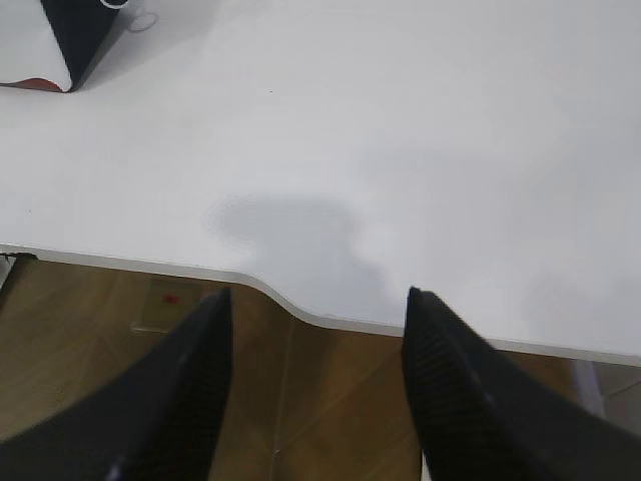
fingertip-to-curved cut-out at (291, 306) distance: 0.21 m.
